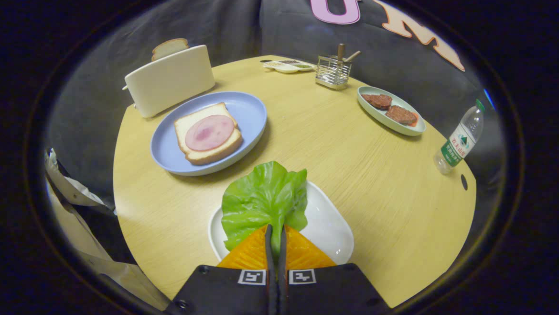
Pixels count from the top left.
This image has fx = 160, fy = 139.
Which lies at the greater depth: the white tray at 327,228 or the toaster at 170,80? The toaster
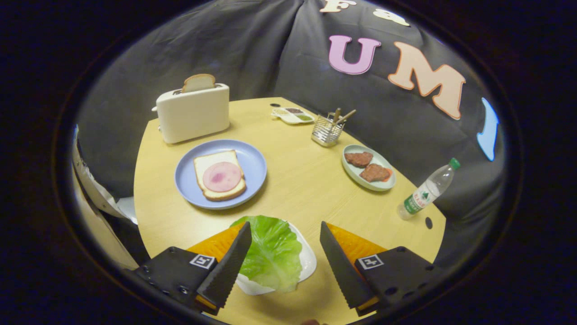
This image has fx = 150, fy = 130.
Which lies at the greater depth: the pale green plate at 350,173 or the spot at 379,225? The pale green plate at 350,173
